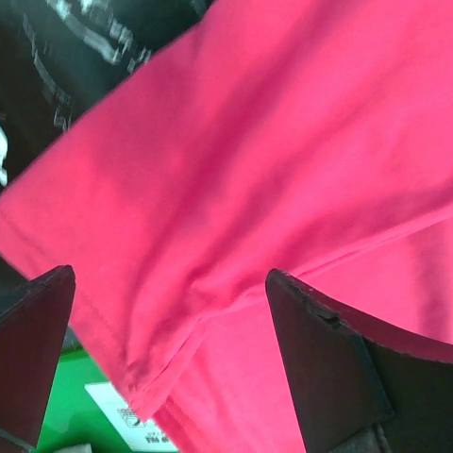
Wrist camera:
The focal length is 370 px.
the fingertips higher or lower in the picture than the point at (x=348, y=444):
higher
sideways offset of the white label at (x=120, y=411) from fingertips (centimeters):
left by 3.7
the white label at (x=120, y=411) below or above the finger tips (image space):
below
